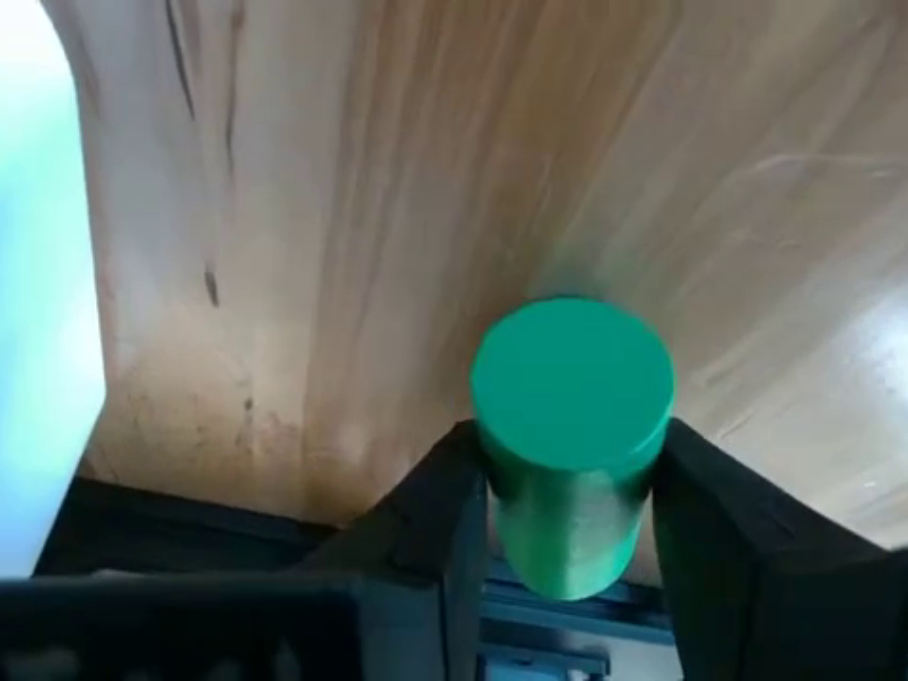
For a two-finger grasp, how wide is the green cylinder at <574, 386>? 1.0 in
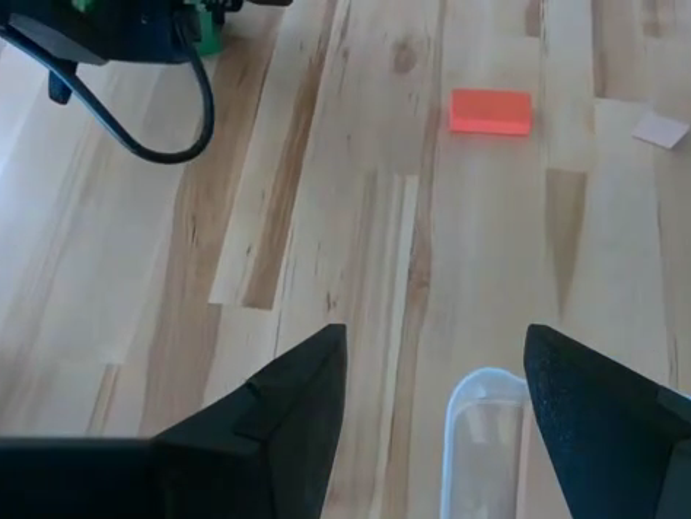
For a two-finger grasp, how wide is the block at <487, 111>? 1.3 in
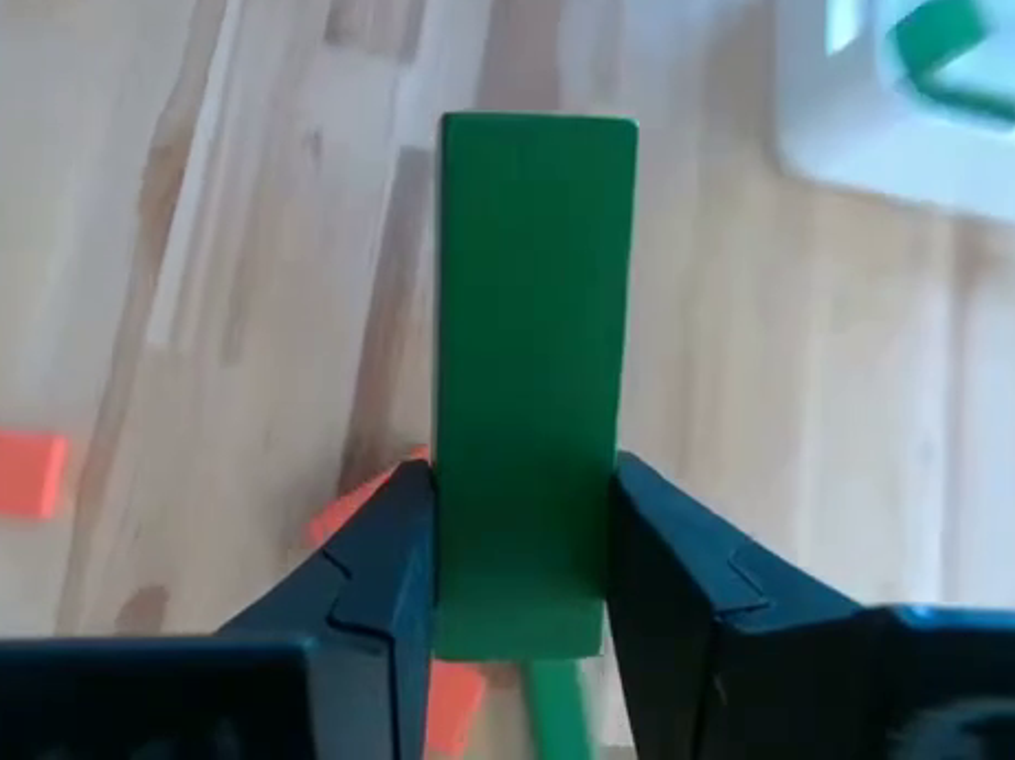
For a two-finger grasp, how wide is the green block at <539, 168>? 1.0 in
